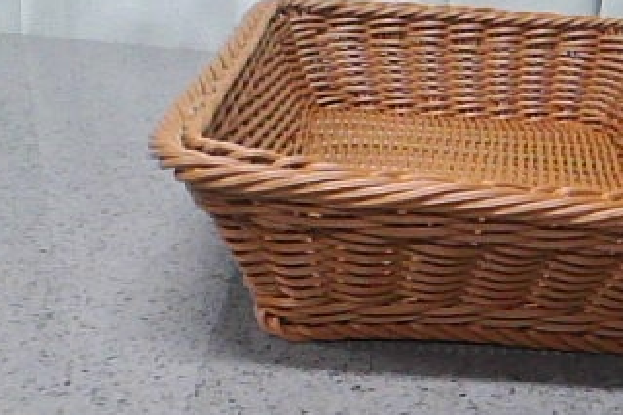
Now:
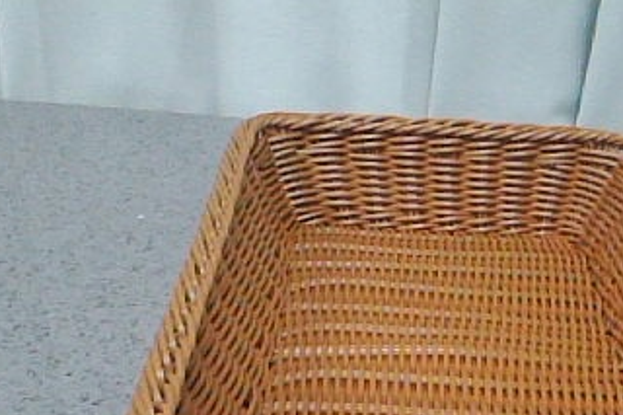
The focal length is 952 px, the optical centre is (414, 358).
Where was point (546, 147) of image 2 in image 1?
[566, 34]
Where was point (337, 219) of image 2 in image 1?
[357, 104]
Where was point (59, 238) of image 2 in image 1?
[78, 115]
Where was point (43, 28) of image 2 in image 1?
out of view
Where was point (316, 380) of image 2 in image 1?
hidden
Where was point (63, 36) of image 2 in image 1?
out of view
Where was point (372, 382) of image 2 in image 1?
hidden
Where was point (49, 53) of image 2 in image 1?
out of view
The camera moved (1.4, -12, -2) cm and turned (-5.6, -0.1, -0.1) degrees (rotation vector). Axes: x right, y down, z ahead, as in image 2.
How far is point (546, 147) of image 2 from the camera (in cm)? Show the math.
Match in image 1: (566, 34)
Lens distortion: small
Corrected for the turn = (566, 34) rotated by (5.6, 0.1, 0.1) degrees = (574, -74)
Shift in y = -74 - 147 = -221 px
Pixels from centre = -74 - 358 = -432 px
Depth = (focal length × move down - pixels from centre × move ahead) / shift = (952 × (-12) - (-432) × (-2)) / (-221) = (-11424 - 864) / (-221) = -12288 / (-221) = 55.6 cm
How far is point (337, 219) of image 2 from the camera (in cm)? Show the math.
Match in image 1: (357, 104)
Lens distortion: small
Corrected for the turn = (357, 104) rotated by (5.6, 0.1, 0.1) degrees = (357, 1)
Shift in y = 1 - 219 = -218 px
Pixels from centre = 1 - 358 = -357 px
Depth = (focal length × move down - pixels from centre × move ahead) / shift = (952 × (-12) - (-357) × (-2)) / (-218) = (-11424 - 714) / (-218) = -12138 / (-218) = 55.7 cm
